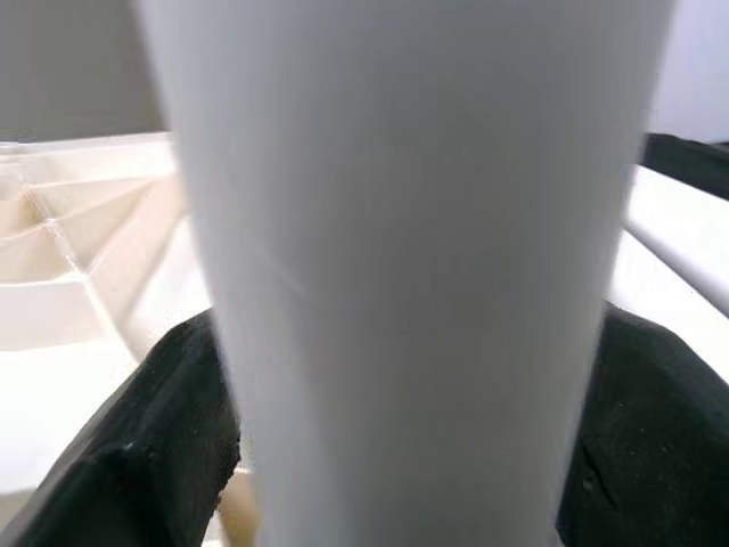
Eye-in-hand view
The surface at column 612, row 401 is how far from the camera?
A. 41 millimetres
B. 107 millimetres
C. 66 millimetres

C

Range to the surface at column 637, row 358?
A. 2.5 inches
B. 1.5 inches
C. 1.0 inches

A

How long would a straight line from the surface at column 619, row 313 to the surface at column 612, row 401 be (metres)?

0.013 metres.

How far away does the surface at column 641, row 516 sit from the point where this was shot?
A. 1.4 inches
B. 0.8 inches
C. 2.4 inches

C

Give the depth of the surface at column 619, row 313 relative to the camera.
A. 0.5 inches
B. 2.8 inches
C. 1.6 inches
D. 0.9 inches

B

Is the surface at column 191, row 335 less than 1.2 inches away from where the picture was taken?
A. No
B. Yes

A

